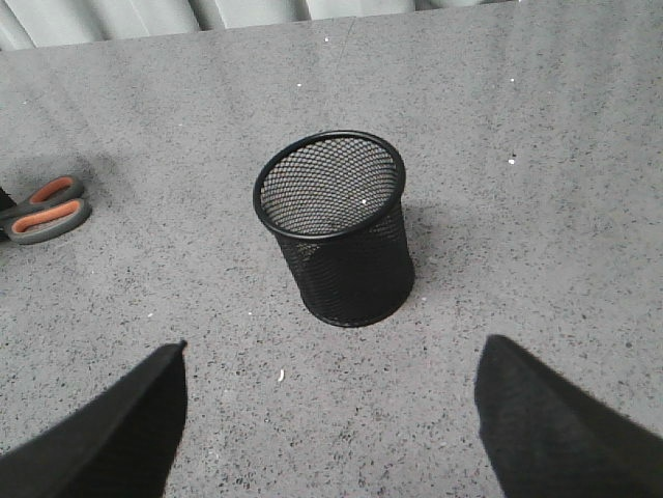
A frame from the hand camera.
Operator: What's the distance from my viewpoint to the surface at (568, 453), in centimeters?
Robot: about 7.6 cm
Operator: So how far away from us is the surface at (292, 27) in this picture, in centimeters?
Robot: about 63.6 cm
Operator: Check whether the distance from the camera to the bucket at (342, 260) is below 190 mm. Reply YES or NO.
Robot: NO
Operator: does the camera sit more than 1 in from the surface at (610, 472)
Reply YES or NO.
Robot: YES
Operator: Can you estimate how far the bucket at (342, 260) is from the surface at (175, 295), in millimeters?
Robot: about 163 mm
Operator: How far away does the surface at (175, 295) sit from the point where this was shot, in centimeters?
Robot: about 38.3 cm
